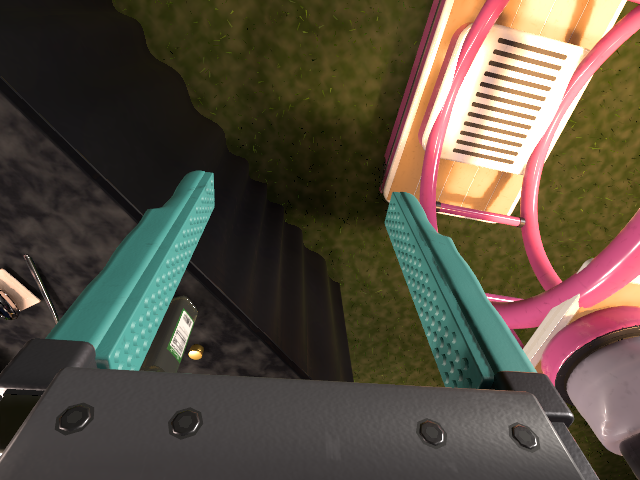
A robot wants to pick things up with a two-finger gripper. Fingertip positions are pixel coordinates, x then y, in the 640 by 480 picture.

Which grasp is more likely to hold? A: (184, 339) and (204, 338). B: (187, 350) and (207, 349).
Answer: B

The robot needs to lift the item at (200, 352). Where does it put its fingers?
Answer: [[185, 347], [208, 352]]

